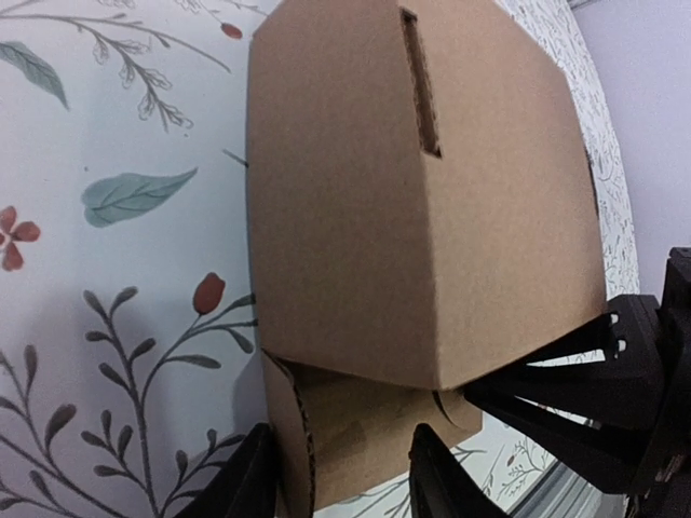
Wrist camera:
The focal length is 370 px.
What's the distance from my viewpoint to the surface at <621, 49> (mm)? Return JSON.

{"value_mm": 510}

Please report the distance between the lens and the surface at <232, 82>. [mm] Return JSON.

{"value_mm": 102}

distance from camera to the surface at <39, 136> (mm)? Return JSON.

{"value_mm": 68}

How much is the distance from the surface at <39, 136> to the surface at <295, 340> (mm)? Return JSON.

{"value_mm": 83}

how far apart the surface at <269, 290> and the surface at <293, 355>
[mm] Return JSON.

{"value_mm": 18}

